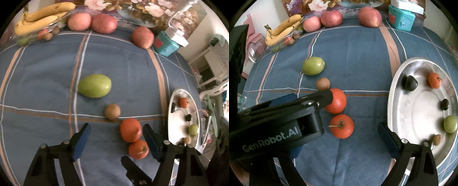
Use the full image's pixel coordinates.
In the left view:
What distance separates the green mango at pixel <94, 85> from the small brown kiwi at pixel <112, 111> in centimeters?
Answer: Roughly 4.7 centimetres.
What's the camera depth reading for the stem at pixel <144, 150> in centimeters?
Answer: 11.9 centimetres or so.
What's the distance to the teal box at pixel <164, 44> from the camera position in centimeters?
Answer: Looks like 23.4 centimetres.
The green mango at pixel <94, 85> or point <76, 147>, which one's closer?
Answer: Should be point <76, 147>.
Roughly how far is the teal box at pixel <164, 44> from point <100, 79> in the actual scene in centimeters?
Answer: My estimate is 28.5 centimetres.
